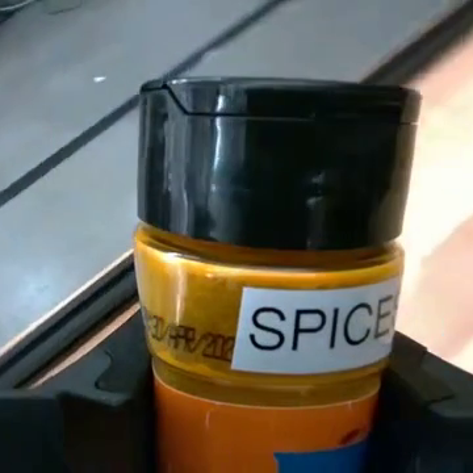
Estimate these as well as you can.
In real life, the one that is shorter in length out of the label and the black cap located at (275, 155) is the label.
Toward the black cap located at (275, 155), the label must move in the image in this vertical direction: up.
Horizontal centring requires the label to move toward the left.
